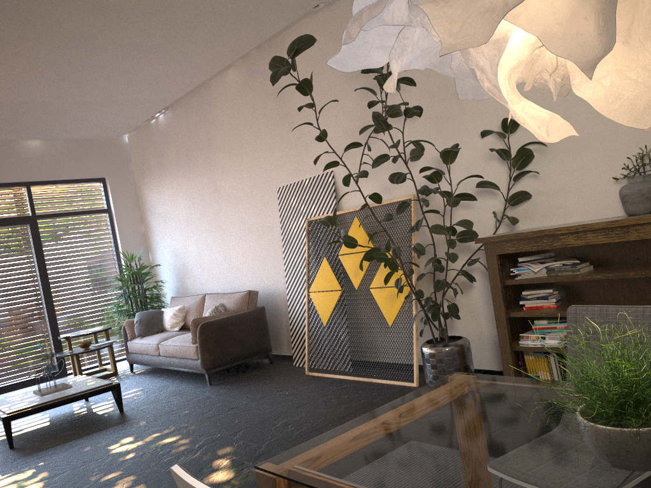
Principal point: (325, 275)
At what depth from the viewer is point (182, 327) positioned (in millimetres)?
7679

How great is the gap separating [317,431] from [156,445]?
130 cm

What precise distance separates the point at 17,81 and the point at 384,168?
3.77 metres

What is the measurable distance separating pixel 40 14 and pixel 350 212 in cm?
304

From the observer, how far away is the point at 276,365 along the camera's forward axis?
21.5 feet

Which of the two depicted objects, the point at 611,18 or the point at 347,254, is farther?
the point at 347,254

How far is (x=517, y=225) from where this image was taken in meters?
4.25

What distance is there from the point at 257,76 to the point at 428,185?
2.66 metres

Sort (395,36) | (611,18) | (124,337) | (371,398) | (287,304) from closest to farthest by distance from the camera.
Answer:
(611,18) < (395,36) < (371,398) < (287,304) < (124,337)

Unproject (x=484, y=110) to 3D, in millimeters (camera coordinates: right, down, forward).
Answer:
(1213, -1260, 4303)

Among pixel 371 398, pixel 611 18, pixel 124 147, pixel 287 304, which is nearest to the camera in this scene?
pixel 611 18

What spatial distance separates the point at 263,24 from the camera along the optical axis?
207 inches

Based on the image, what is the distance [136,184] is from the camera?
360 inches

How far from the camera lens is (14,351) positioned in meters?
8.02

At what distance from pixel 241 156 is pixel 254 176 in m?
0.35

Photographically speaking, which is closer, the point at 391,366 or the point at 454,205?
the point at 454,205

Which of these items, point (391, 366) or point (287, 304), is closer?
point (391, 366)

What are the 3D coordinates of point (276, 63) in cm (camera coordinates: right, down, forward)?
(-39, -168, 445)

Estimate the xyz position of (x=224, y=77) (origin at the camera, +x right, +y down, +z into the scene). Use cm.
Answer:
(-123, -239, 680)

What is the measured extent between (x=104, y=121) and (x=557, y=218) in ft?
19.9

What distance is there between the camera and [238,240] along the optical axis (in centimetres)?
716

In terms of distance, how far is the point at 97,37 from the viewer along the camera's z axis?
4934 millimetres

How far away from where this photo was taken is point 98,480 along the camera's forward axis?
380cm
